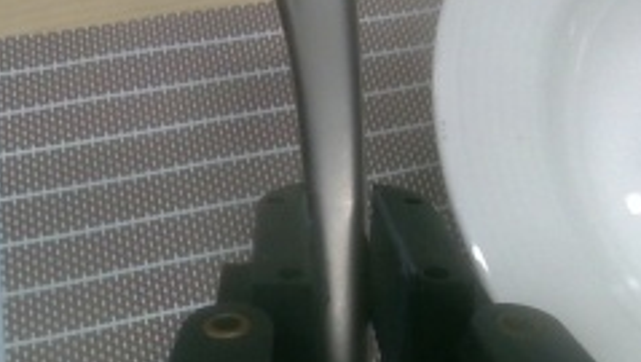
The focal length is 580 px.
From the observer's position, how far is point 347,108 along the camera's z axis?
3.92 inches

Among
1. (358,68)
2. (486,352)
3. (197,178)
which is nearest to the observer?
(486,352)

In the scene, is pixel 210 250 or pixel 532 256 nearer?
pixel 532 256

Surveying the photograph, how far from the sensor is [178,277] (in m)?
0.144

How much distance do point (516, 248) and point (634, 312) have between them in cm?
3.5

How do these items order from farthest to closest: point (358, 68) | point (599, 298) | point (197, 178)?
point (197, 178) > point (599, 298) > point (358, 68)

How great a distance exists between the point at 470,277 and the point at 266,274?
1.07 inches

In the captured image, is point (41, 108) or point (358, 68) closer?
point (358, 68)

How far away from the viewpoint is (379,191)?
0.323 feet

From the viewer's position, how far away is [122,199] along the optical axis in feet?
0.490

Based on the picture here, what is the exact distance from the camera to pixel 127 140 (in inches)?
6.13

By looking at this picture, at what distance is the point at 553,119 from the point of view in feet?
0.487

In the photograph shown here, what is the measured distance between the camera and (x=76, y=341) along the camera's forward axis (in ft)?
0.442

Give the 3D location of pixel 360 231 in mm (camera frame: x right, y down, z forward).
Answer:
(6, 8, 94)

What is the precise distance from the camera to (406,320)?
0.252 feet

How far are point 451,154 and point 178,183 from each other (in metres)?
0.071

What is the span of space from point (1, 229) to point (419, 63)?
125 mm

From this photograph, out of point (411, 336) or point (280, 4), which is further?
point (280, 4)

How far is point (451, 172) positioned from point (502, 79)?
3.1 centimetres

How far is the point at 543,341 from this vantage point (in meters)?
0.070

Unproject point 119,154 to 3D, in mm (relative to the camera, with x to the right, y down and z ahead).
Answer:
(-55, -7, 154)

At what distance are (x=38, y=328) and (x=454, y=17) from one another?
12.5 cm

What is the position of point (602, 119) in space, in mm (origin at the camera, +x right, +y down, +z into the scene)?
(76, -17, 163)
